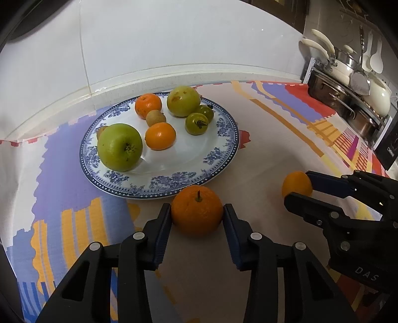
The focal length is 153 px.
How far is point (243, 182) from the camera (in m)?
0.16
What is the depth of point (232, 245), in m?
0.08
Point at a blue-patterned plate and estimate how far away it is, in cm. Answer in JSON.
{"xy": [159, 187], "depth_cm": 13.4}
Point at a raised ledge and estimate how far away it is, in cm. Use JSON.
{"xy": [149, 74], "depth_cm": 24.4}
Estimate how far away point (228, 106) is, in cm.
26.5
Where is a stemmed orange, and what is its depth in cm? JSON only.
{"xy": [196, 211], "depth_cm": 9.6}
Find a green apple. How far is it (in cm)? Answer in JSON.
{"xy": [119, 147], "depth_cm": 12.8}
